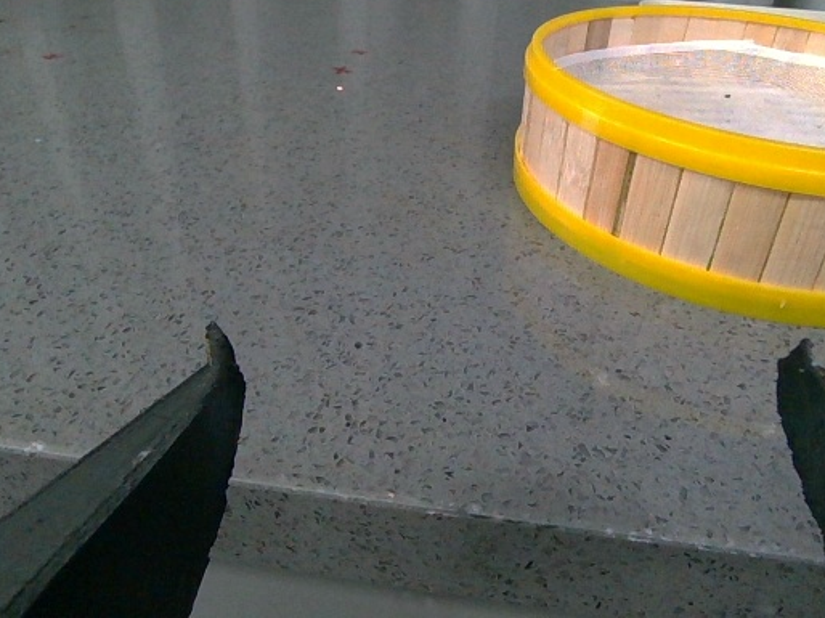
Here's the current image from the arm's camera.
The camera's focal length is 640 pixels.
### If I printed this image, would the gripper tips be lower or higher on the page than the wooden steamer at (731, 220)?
Lower.

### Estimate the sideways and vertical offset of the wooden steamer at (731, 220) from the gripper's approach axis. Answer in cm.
9.0 centimeters to the right / 3.5 centimeters down.

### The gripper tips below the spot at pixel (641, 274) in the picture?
Yes.

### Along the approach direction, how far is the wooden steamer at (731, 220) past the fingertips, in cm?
11.8 centimeters.

